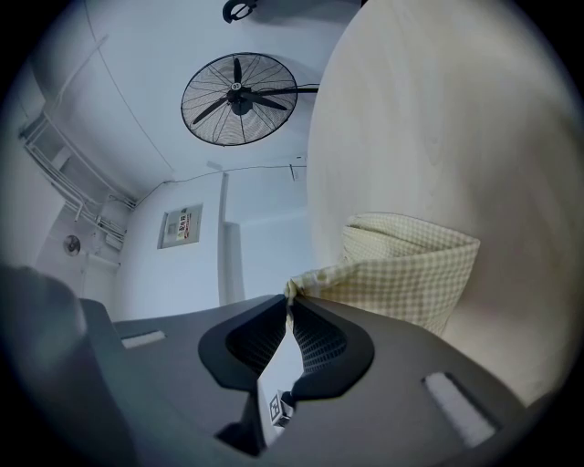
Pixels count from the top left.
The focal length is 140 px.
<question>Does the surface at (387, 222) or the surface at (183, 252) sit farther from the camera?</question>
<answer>Looks like the surface at (183, 252).</answer>
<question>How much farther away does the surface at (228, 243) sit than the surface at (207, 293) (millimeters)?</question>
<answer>Close to 314 mm.</answer>
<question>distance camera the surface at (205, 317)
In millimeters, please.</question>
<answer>62 mm, roughly.</answer>
